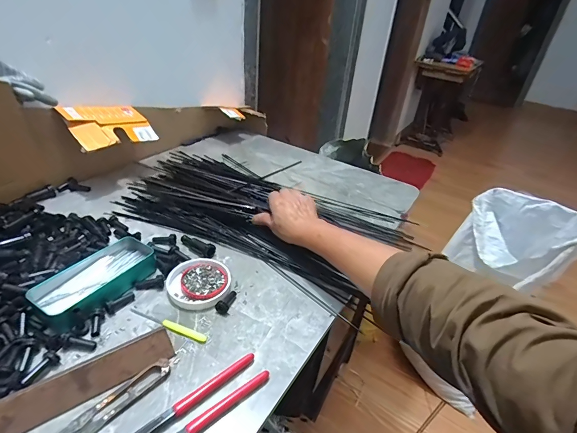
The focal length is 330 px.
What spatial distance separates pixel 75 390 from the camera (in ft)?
1.15

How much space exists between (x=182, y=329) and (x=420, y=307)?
292mm

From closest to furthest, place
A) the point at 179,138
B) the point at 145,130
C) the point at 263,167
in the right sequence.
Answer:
1. the point at 145,130
2. the point at 263,167
3. the point at 179,138

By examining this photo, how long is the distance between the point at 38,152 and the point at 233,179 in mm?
368

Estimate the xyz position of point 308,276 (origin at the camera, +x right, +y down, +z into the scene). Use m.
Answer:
(0.031, 0.097, 0.535)

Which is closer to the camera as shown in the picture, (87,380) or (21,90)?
(87,380)

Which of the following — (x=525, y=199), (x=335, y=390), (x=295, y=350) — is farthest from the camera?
(x=335, y=390)

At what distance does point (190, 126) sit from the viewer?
94.2 cm

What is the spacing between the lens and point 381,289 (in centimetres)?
36.3

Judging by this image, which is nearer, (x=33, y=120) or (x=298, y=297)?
(x=298, y=297)

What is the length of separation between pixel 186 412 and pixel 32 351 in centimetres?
20.2

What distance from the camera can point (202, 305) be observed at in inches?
18.42

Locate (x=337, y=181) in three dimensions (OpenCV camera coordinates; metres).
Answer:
(0.125, -0.089, 0.840)

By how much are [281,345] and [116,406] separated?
0.626ft

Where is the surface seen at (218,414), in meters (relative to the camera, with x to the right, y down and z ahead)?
(-0.073, 0.209, 0.354)

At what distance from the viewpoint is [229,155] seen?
3.016 ft

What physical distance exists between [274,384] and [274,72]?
1.94 m

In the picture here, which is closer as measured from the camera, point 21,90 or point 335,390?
point 21,90

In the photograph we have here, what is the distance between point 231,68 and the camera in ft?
3.37

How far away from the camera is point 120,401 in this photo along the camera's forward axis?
354mm

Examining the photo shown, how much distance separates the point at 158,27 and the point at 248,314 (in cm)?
82.8

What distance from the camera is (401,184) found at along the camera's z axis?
0.85 m

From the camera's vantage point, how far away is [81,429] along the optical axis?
0.33 metres
